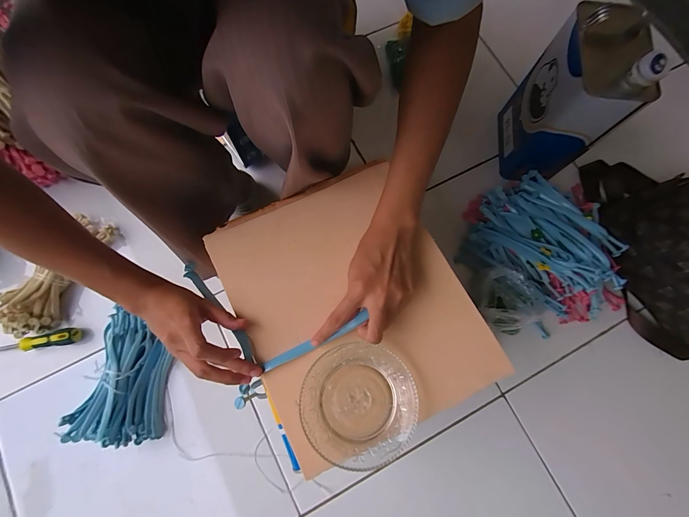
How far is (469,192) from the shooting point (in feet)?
2.35

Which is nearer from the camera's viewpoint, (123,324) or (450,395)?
(450,395)

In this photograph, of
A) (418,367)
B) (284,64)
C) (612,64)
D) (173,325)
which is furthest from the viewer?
(612,64)

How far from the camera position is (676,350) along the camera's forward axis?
1.849 feet

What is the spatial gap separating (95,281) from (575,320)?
0.72 metres

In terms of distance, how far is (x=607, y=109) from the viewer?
464 mm

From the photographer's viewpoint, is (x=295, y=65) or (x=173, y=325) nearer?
(x=295, y=65)

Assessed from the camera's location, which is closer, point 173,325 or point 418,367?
point 173,325

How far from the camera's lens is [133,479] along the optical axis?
517mm

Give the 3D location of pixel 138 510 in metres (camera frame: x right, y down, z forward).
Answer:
(-0.322, 0.395, 0.502)

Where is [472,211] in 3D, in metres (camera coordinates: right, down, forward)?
(0.251, -0.092, 0.630)

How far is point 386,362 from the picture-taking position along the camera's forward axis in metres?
0.34

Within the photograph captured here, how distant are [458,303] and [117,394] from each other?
538 millimetres

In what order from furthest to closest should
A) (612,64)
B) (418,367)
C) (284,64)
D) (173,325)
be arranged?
(612,64) > (418,367) > (173,325) > (284,64)

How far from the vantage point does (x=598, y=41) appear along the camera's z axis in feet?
1.69

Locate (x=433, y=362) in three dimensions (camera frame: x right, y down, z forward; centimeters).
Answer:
(9.6, 11.2, 34.7)

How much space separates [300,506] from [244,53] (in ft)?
2.01

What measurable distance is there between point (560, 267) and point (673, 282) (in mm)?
173

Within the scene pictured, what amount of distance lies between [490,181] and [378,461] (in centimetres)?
58.6

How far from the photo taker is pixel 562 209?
0.56 meters

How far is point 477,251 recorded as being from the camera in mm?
606

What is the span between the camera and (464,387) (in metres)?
0.34

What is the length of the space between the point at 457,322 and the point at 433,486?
383mm
